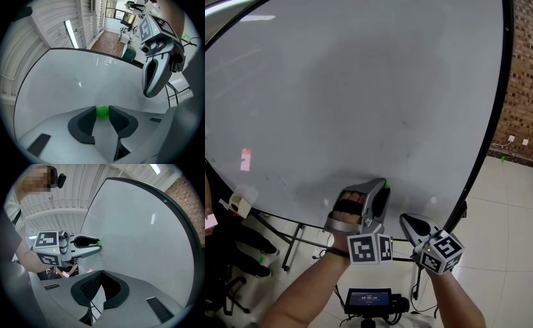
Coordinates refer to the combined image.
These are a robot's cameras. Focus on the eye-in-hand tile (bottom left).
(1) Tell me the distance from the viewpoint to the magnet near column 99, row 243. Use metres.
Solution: Somewhere near 0.18 m.
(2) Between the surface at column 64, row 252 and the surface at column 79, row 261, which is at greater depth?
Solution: I think the surface at column 79, row 261.
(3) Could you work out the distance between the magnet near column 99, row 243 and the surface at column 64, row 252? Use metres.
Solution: That's roughly 0.12 m.
